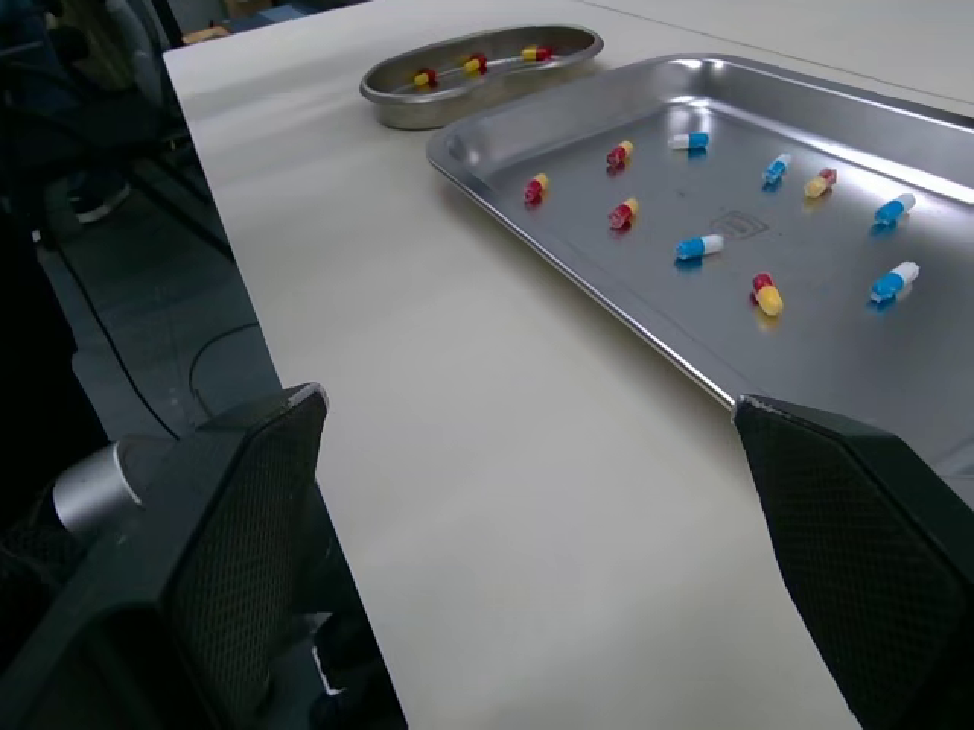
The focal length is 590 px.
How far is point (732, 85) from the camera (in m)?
0.358
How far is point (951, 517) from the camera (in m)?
0.062
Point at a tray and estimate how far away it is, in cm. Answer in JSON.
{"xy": [404, 107], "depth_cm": 39.6}
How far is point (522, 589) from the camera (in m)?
0.156
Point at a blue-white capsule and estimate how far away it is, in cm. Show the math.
Pixel: (702, 247)
Edge pixels: (676, 252), (724, 241)
Apparent span = √((724 - 676)² + (252 - 241)²) = 49 px
Actual span ≈ 2.2 cm
Depth = focal length · actual span / apparent span = 590 · 2.2 / 49 = 26.5 cm
